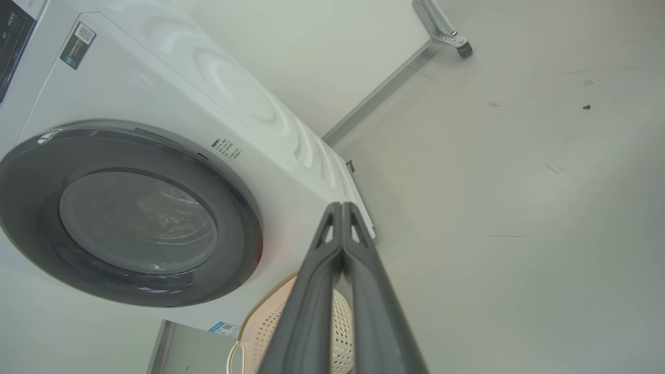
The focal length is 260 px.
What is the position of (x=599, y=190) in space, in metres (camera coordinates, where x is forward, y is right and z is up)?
(0.414, 0.468, 0.022)

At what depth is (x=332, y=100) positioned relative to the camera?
103.3cm

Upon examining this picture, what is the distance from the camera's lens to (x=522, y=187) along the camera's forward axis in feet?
1.674

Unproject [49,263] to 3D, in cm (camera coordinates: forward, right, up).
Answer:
(50.3, -58.4, -12.5)

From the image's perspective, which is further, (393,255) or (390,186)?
(390,186)

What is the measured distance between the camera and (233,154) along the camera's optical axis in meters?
0.460

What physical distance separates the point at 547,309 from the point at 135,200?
2.533 ft

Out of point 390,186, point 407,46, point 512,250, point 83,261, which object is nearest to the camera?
point 512,250

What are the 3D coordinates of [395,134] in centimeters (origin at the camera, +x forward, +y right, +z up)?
(92.0, 23.9, 25.3)

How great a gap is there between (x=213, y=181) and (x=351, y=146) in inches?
29.56

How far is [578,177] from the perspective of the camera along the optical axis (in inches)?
17.56

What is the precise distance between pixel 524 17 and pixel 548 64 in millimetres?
289

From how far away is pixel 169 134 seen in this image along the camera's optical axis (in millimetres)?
411

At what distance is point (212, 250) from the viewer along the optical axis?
0.589m

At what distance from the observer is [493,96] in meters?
0.694

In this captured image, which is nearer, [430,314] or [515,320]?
[515,320]

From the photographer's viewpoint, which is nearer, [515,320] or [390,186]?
[515,320]

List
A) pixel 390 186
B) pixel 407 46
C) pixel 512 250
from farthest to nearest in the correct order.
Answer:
pixel 407 46, pixel 390 186, pixel 512 250

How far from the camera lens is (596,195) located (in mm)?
413

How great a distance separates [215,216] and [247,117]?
8.30 inches

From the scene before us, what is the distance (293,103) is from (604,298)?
1015mm

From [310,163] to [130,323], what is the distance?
4.188ft

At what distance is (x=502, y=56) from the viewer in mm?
749
